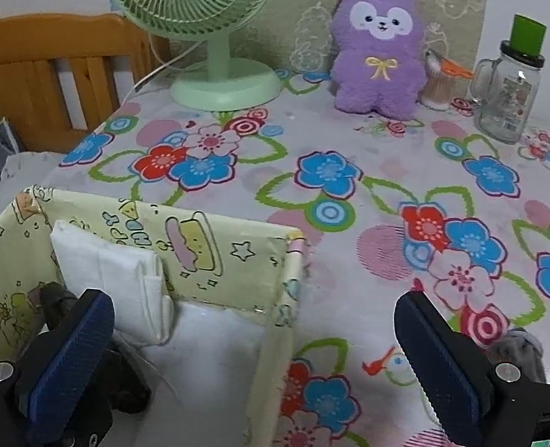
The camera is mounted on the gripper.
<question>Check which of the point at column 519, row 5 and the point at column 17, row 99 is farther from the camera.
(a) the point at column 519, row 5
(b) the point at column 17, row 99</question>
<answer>b</answer>
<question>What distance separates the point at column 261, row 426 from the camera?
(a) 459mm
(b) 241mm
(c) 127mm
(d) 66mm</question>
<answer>c</answer>
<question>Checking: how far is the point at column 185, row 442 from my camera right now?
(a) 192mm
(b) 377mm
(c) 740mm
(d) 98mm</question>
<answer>a</answer>
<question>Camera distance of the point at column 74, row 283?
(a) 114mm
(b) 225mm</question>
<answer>b</answer>
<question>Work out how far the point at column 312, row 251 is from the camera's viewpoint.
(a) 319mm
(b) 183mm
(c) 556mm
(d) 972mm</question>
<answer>a</answer>
